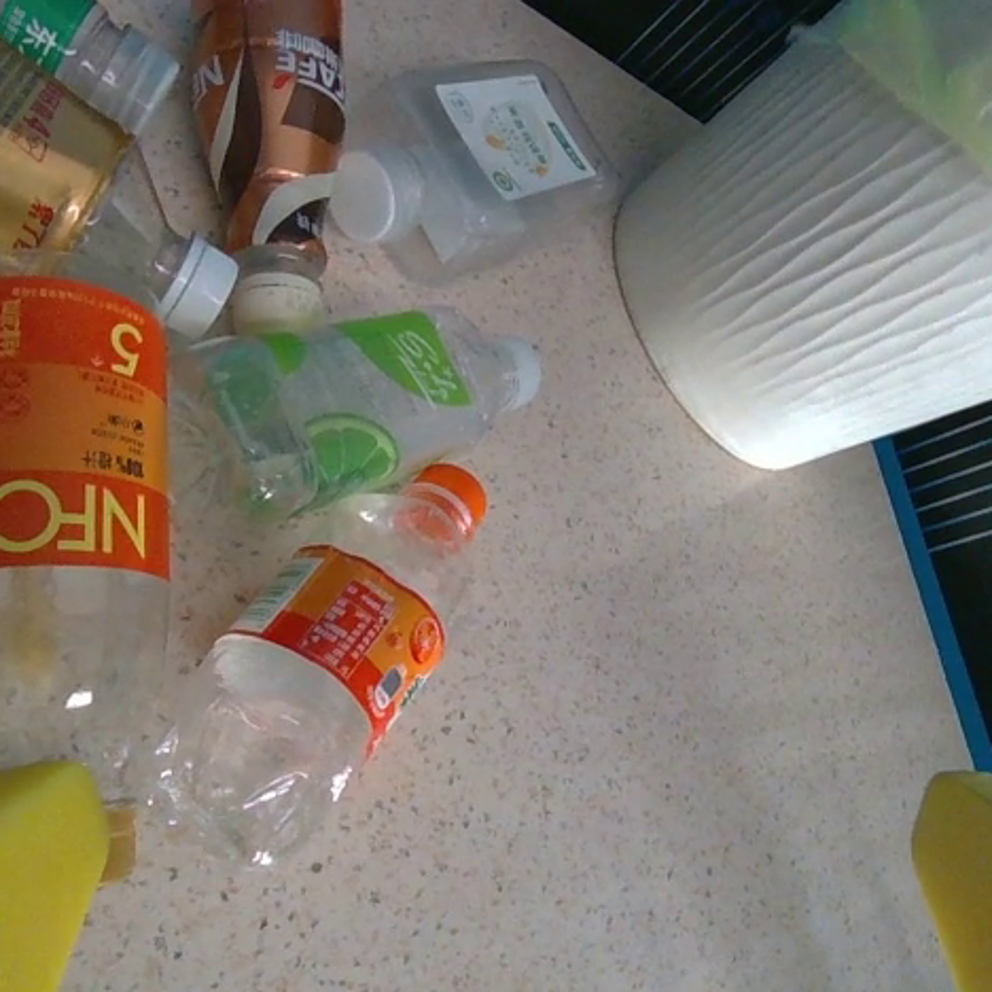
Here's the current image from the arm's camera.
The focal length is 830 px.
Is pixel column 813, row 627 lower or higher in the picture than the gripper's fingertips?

higher

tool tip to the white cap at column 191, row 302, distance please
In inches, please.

8.5

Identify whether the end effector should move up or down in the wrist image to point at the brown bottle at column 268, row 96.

up

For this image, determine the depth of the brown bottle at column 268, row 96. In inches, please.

11.7

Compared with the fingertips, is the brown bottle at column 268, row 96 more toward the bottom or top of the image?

top

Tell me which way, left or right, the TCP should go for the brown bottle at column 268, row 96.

left

